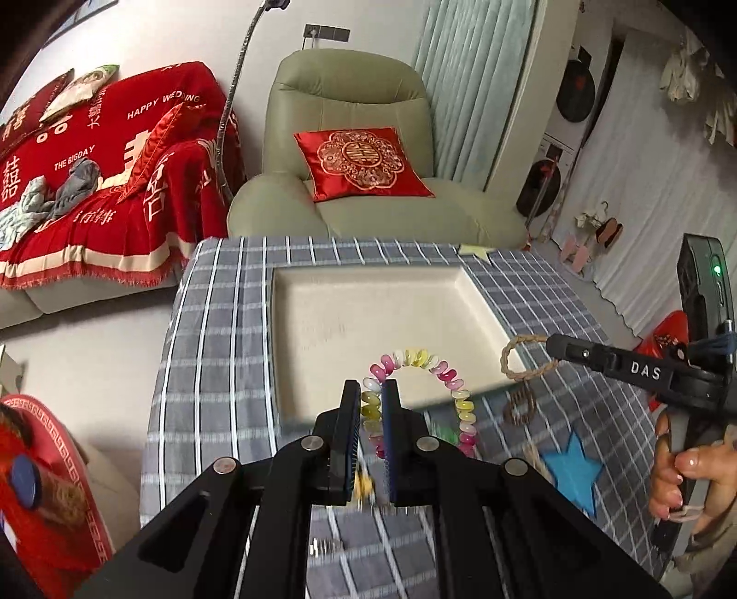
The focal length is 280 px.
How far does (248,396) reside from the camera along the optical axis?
261mm

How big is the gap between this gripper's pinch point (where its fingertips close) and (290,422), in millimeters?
125

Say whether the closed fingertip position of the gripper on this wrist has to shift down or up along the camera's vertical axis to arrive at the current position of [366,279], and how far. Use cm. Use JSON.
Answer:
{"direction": "up", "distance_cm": 8.5}

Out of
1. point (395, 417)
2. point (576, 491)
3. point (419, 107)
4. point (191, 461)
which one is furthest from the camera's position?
point (419, 107)

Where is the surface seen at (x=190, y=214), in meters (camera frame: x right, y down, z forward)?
(-0.531, -0.295, 0.674)

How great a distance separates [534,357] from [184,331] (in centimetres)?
47.5

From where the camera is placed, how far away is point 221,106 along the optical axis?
37.16 inches

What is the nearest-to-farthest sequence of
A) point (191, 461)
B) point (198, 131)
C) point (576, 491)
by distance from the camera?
1. point (191, 461)
2. point (576, 491)
3. point (198, 131)

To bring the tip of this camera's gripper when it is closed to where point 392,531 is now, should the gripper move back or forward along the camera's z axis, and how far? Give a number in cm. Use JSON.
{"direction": "forward", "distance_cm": 6.4}

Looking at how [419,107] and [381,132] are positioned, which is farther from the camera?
[419,107]

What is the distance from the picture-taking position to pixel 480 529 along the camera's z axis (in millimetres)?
45

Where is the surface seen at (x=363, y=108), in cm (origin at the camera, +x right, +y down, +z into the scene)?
(-3.5, -89.3, 98.9)

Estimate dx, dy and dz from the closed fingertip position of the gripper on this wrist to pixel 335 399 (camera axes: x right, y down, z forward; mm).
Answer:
(-37, 50, 145)

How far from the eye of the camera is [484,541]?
42 mm

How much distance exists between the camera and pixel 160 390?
0.761 feet

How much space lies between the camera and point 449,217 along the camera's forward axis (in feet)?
2.748

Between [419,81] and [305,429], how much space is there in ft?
4.938

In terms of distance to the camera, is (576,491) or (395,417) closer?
(395,417)

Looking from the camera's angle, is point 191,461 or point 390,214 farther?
point 390,214

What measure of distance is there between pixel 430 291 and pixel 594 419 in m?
0.327

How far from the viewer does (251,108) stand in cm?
111.5

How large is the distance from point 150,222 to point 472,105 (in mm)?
1319

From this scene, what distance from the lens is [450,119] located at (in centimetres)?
109.2

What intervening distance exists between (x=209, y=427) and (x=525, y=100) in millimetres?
1492

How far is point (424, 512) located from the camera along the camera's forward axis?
0.691ft

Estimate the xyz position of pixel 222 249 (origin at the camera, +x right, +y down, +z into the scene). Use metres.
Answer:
(-0.241, -0.107, 0.406)

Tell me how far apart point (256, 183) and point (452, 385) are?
83.0 cm
